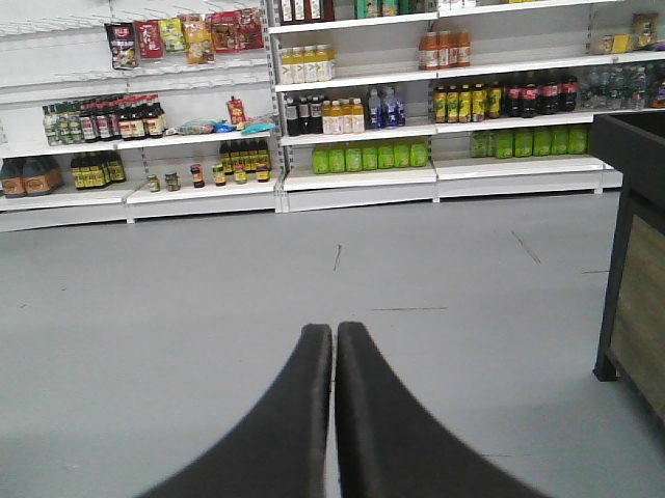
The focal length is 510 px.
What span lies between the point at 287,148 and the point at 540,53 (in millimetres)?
1604

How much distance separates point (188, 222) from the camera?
9.883 ft

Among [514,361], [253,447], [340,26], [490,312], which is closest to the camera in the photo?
[253,447]

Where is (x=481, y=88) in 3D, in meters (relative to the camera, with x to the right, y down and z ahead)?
(0.850, -0.815, 2.879)

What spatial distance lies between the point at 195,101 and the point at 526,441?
107.13 inches

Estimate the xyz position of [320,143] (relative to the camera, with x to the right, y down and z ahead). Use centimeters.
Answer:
(-5.4, -55.6, 314.5)

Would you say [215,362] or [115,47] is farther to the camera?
[115,47]

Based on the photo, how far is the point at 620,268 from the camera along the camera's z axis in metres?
1.33

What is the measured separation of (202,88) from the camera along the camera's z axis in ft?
10.51

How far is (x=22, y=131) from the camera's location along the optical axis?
336.9 cm

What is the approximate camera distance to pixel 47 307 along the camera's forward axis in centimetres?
219.1

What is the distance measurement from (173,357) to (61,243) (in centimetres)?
153.2

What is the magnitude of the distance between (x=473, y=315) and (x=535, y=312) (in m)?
0.22

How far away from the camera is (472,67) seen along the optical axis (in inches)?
111.68

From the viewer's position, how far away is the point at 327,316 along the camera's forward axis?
1.91 meters

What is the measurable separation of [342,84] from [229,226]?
39.99 inches

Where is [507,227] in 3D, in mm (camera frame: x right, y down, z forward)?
(879, -33, 2543)

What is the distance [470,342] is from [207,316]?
979mm

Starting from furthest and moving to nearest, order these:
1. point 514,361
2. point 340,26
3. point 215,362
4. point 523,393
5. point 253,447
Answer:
point 340,26
point 215,362
point 514,361
point 523,393
point 253,447

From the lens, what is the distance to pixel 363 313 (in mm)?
1915

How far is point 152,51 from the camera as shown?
3084mm

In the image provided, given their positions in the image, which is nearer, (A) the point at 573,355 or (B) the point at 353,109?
(A) the point at 573,355

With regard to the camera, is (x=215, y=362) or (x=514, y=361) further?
(x=215, y=362)
